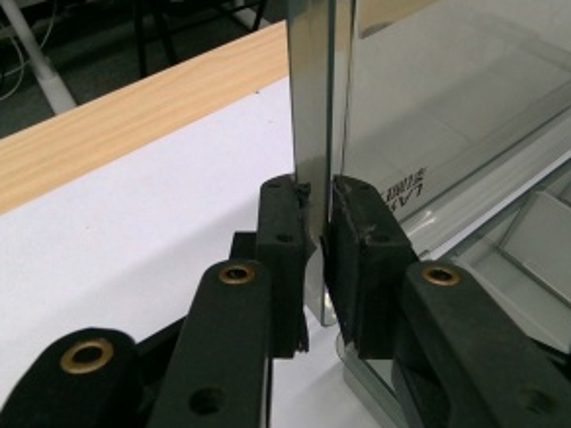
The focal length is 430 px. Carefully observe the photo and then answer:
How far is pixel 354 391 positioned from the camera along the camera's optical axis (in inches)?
6.24

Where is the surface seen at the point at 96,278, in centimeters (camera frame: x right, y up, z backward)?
(-8.8, -3.0, -19.8)

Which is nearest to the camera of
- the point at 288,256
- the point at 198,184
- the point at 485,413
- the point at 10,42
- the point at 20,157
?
the point at 485,413

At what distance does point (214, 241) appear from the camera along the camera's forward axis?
208mm

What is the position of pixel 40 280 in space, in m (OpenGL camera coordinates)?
(-0.116, -0.031, -0.200)

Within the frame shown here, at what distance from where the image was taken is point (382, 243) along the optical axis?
7.8 cm

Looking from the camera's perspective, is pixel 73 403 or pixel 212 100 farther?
pixel 212 100

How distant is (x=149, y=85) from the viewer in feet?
1.087

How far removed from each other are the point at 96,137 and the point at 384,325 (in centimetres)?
27.1

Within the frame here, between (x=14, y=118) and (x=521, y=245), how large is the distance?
154.1cm

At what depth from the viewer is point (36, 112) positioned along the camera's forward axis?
135.2cm

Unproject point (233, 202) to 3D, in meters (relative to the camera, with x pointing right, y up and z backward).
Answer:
(-0.027, 0.006, -0.223)

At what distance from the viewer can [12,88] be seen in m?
1.434

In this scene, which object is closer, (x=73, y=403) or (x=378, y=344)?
(x=73, y=403)

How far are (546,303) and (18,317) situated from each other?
0.750 ft

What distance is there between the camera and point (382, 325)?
0.082 metres

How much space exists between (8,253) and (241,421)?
0.691ft

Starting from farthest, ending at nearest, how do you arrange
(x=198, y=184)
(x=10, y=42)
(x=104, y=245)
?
(x=10, y=42), (x=198, y=184), (x=104, y=245)

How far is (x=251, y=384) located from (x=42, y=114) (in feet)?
5.071

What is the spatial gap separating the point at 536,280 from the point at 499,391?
159 mm

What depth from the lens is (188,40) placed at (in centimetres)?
161.6

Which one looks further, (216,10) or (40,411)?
(216,10)

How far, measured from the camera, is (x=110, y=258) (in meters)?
0.205
